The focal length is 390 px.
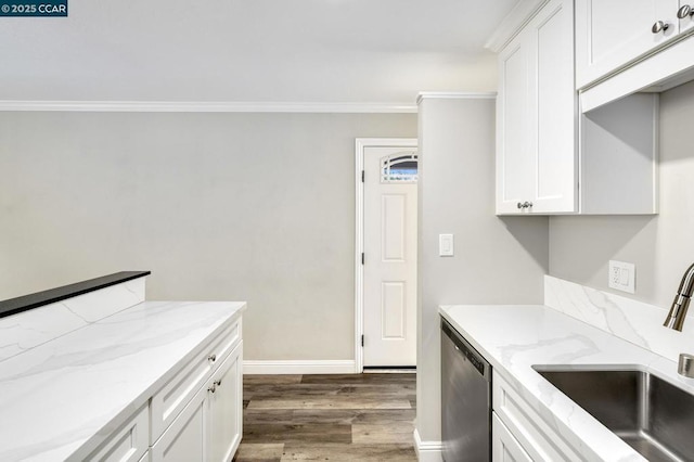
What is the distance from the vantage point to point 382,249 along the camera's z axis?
3574 mm

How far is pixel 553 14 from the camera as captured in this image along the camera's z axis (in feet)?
5.19

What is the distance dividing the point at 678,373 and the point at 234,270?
3096 millimetres

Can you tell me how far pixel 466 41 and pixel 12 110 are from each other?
12.8ft

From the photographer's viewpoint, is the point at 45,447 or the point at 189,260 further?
the point at 189,260

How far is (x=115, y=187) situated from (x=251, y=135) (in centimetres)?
131

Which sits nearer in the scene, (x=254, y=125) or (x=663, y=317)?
(x=663, y=317)

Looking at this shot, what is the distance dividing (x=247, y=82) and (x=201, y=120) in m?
0.79

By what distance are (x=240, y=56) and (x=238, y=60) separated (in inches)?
2.3

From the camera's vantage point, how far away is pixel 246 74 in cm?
279

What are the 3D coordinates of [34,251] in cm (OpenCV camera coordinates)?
(-282, 18, 351)

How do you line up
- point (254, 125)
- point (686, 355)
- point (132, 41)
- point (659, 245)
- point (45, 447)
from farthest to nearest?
point (254, 125)
point (132, 41)
point (659, 245)
point (686, 355)
point (45, 447)

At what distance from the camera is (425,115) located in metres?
2.21

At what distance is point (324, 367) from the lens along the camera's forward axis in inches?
140

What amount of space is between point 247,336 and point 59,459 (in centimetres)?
284

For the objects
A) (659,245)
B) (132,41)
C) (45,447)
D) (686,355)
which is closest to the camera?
(45,447)

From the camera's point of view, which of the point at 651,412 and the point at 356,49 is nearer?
the point at 651,412

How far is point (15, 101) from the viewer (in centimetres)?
345

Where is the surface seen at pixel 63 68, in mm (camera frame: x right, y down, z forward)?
(-1970, -1126, 2709)

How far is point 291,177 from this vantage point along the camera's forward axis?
139 inches

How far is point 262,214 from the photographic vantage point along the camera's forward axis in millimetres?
3531

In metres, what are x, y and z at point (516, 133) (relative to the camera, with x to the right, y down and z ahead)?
(0.84, -0.48, 1.92)

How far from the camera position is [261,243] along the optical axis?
3.54m
